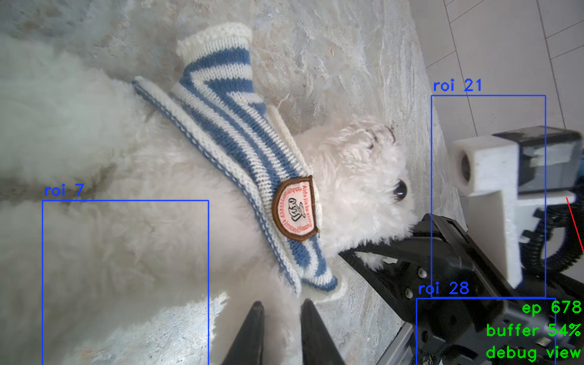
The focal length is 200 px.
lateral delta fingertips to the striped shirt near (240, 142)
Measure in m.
left: 0.022 metres

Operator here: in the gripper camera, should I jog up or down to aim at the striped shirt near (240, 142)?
up

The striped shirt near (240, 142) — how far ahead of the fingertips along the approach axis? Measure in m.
0.054 metres

